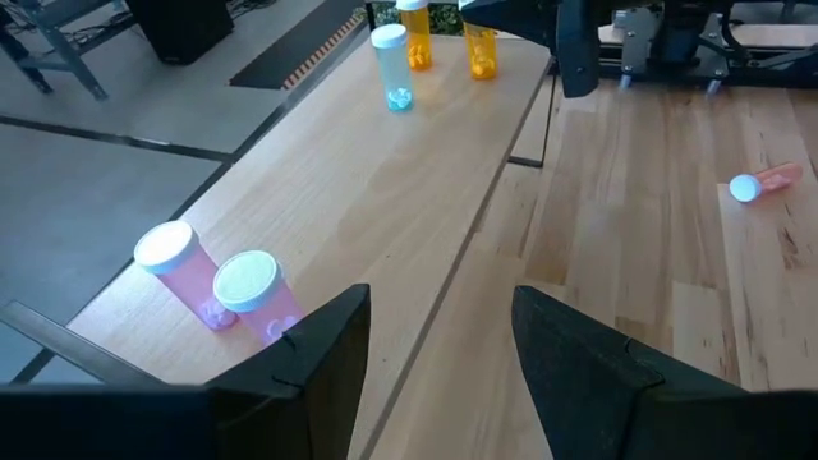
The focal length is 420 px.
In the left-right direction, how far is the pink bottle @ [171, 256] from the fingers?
Left 4.5 in
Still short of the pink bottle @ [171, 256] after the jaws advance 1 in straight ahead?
Yep
